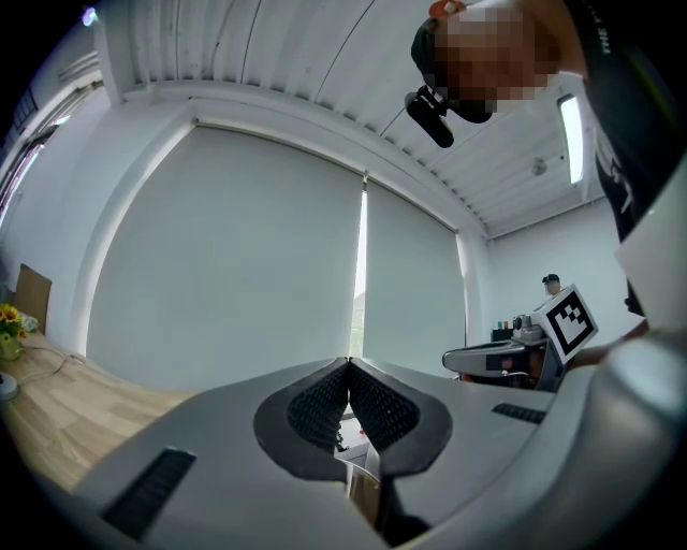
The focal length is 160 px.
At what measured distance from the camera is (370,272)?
4.113ft

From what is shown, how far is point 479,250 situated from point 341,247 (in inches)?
91.00

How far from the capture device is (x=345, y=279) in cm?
117.4

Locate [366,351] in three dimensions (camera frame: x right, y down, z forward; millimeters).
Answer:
(157, 533, 1087)

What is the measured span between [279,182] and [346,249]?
0.732 m

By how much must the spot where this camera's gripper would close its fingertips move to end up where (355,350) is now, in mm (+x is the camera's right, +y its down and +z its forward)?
(74, 478, 995)

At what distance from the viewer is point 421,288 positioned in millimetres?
1507

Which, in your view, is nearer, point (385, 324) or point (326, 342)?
point (326, 342)

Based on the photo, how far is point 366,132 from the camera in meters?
1.263

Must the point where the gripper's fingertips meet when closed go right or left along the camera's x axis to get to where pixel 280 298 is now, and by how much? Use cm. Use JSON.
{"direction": "left", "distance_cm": 39.3}

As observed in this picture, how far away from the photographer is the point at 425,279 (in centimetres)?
157.3

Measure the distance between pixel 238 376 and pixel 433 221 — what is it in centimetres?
249.4

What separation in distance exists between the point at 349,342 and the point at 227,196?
1.311 m

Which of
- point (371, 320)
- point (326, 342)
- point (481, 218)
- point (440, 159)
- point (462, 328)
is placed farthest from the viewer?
point (481, 218)

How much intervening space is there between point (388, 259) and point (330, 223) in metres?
0.575

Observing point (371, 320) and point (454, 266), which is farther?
point (454, 266)

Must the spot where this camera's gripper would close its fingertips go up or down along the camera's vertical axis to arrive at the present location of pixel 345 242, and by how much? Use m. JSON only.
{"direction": "up", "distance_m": 0.323}

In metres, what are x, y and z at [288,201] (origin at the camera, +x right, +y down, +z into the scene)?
(-0.408, -0.549, 1.081)

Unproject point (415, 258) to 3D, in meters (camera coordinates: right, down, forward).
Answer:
(0.729, -0.190, 1.568)

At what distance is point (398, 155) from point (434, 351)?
2.053m

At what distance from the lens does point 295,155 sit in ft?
3.914

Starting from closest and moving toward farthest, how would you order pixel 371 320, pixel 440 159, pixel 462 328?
pixel 371 320
pixel 440 159
pixel 462 328

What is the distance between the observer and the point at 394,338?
4.027ft

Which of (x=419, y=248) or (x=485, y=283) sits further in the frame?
(x=485, y=283)

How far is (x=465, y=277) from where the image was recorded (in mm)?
1992

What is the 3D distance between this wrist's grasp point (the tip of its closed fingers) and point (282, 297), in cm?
92.4

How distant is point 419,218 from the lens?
5.840ft
